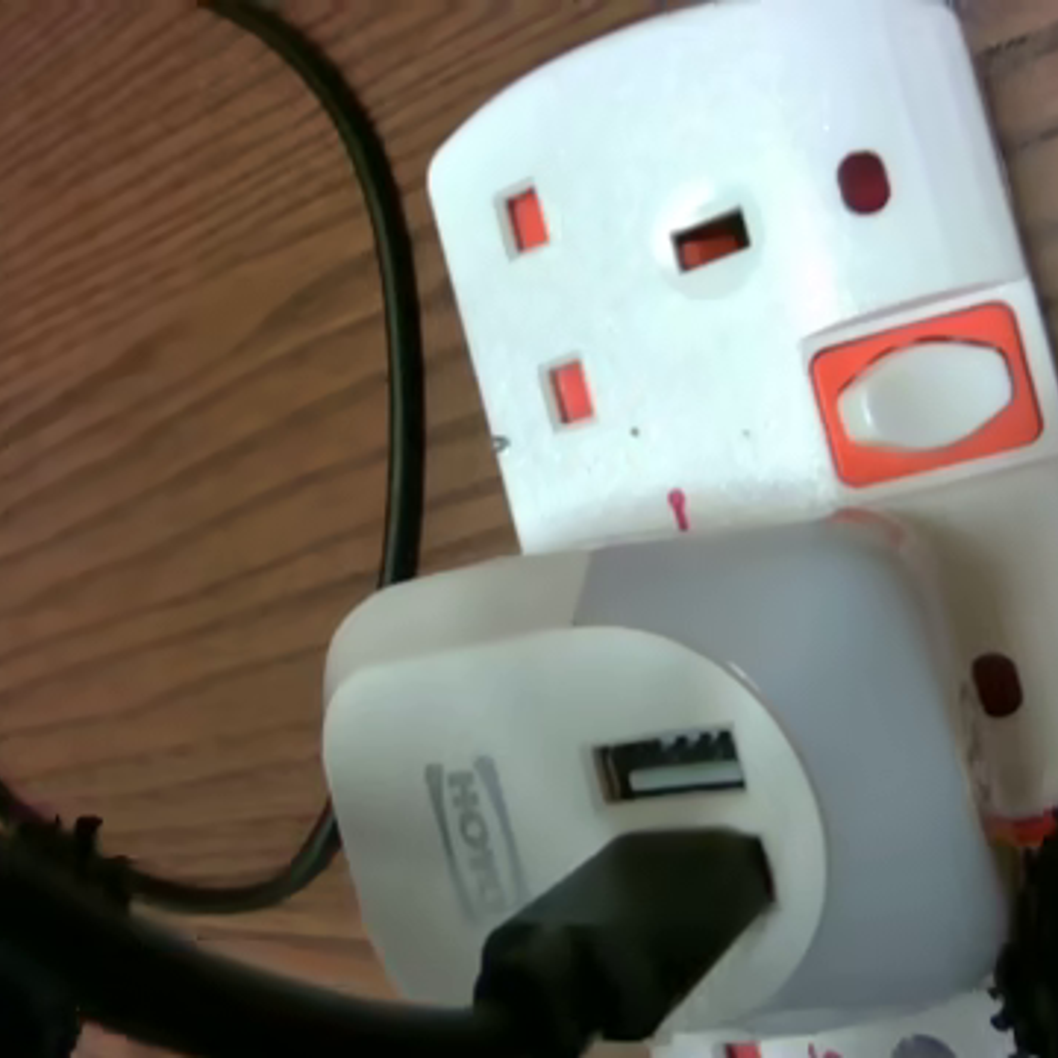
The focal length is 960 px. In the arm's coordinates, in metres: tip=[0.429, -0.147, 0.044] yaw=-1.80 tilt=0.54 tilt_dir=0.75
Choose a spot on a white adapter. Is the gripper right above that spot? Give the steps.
White adapter: pixel (589, 695)
Where the gripper would land: (561, 875)
Gap right in the image ≈ 0.006 m
Gap up in the image ≈ 0.022 m
Image right, in the arm's axes = (cos(yaw), sin(yaw)) = (cos(-1.80), sin(-1.80)) = (-0.227, -0.974)
Image up, in the arm's axes = (-sin(yaw), cos(yaw)) = (0.974, -0.227)
Move = gap right * image right + gap up * image up = 0.006 * (-0.227, -0.974) + 0.022 * (0.974, -0.227) = (0.020, -0.011) m
Target = tip + move = (0.429, -0.147) + (0.020, -0.011) = (0.449, -0.158) m
Length of the move = sqrt(0.020^2 + (-0.011)^2) = 0.023 m
Lined up (within 0.02 m)? 0.023 >= 0.02, so no
